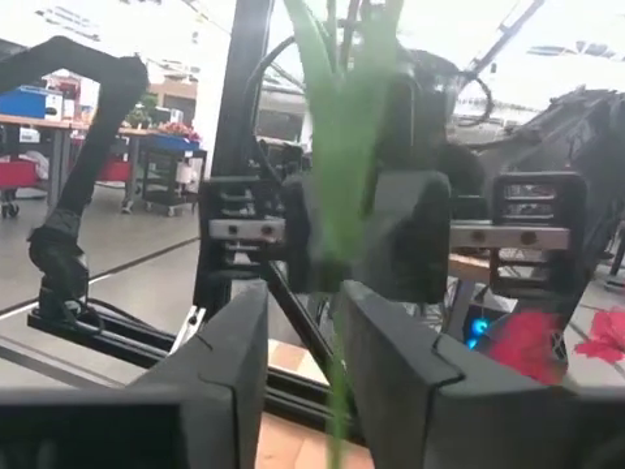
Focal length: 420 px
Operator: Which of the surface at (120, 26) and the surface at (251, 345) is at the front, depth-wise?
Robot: the surface at (251, 345)
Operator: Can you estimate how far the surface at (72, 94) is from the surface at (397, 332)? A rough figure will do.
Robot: 425 centimetres
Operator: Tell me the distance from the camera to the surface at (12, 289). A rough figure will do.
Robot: 236 centimetres
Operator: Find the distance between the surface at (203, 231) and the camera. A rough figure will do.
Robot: 23 centimetres
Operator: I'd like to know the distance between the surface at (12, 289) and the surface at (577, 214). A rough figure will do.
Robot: 292 centimetres
